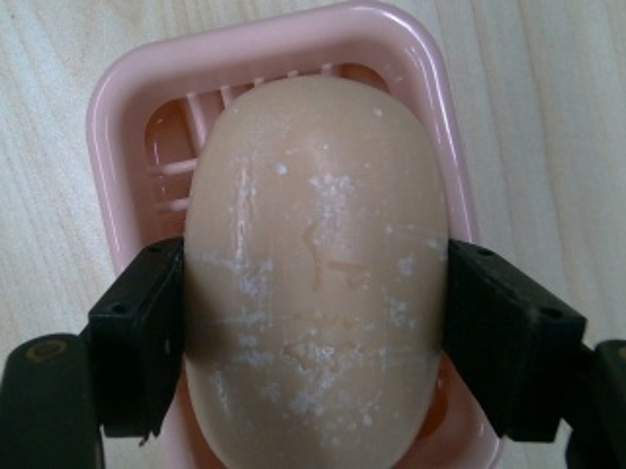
(1) Quick one: depth of the pink soap dish @ [130, 118]?
Solution: 9.4 centimeters.
(2) Hey, which is nearer the camera, the pale beige soap bar @ [317, 255] or the spot at pixel [34, 155]?
Solution: The pale beige soap bar @ [317, 255].
(3) Depth of the spot at pixel [591, 202] from the viewer?
Solution: 14.0 centimeters.
